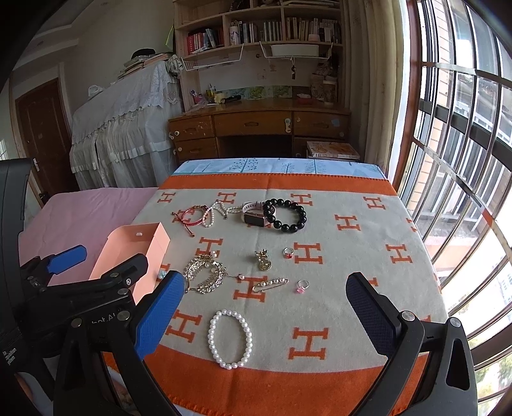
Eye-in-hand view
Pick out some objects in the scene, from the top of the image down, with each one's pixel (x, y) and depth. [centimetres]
wooden desk: [267, 127], 109.2 cm
book: [333, 150], 87.0 cm
black bead bracelet: [271, 218], 35.4 cm
ring: [302, 285], 27.0 cm
white pearl bracelet: [216, 356], 19.4 cm

